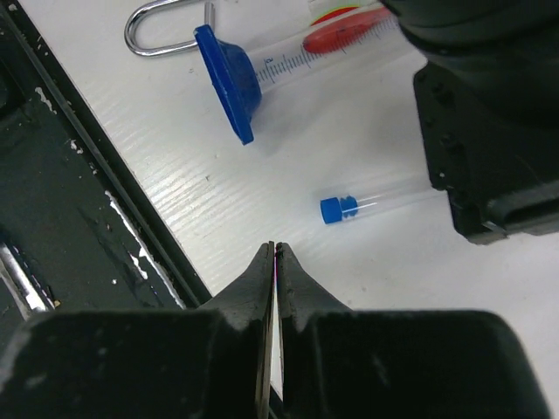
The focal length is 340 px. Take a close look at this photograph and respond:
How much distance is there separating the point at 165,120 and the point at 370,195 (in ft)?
0.382

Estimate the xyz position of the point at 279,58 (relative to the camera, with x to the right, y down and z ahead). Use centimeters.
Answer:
(0.0, -8.1, 18.1)

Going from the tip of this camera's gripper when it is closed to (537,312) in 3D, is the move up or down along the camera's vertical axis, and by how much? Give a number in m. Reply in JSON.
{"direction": "down", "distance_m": 0.036}

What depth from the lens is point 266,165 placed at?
0.181 metres

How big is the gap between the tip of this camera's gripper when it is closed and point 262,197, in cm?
4.0

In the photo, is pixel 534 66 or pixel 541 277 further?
pixel 541 277

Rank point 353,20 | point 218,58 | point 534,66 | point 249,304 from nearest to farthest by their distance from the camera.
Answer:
1. point 534,66
2. point 249,304
3. point 218,58
4. point 353,20

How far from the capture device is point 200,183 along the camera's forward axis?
18.1 cm

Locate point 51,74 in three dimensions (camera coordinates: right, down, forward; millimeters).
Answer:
(-124, -74, 183)

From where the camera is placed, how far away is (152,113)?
7.20 inches

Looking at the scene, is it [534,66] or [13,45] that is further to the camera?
[13,45]

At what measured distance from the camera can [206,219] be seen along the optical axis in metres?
0.181

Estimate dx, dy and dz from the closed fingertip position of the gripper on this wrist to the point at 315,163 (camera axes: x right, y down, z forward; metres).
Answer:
(0.021, -0.042, 0.031)

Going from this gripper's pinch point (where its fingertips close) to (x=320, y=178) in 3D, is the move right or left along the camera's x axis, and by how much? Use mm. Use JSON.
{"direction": "right", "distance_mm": 23}

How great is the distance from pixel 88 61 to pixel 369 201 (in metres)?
0.170

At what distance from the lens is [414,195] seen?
0.585ft

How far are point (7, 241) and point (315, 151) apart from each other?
16.9 centimetres

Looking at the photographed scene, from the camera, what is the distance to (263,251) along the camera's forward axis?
12.9cm

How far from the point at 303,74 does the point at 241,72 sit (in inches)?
2.09

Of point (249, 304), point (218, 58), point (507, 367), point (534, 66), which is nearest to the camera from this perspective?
point (507, 367)

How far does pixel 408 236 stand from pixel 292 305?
11.8 centimetres

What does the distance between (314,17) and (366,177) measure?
0.091m

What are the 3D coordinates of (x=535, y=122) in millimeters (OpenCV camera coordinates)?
(61, -21, 81)

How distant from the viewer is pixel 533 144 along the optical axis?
0.275 feet

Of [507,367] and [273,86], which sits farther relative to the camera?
[273,86]

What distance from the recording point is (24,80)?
0.599 feet

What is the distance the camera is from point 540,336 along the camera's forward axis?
175 millimetres
